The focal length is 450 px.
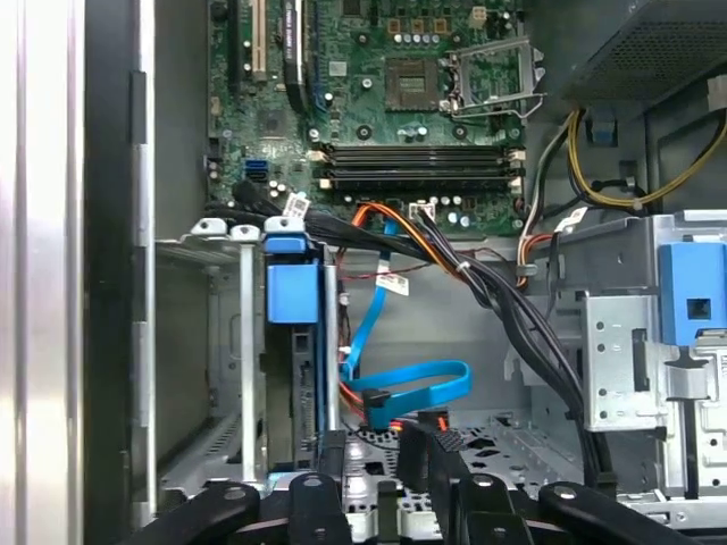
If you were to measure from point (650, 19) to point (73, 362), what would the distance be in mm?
320

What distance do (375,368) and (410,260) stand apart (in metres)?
0.101

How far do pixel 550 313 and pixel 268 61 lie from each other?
276mm

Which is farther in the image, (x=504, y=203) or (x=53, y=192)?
(x=504, y=203)

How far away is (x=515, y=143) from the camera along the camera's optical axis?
35.2cm

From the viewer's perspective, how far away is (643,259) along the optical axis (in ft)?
0.703

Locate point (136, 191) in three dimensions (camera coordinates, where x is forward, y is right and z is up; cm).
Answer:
(19.1, -9.6, 3.8)

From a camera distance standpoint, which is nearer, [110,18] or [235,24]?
[110,18]

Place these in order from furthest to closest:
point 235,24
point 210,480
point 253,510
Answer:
point 235,24, point 210,480, point 253,510

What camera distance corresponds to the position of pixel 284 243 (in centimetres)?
19.9

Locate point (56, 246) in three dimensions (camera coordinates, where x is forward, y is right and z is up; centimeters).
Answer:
(18.2, -12.5, 1.3)

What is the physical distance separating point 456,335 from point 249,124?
23.3 centimetres

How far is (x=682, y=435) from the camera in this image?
20.4 centimetres

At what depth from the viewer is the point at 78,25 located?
0.613 ft

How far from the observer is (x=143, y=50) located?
194mm

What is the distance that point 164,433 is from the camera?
23.9cm

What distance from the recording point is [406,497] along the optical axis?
0.657ft
